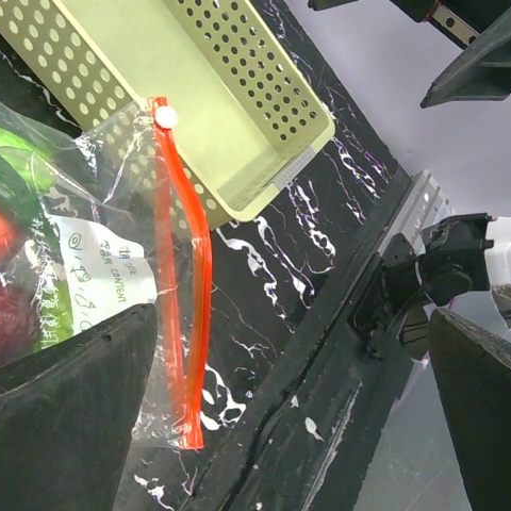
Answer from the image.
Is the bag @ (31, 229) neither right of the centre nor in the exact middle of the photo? yes
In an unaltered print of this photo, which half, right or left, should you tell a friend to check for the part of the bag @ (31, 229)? left
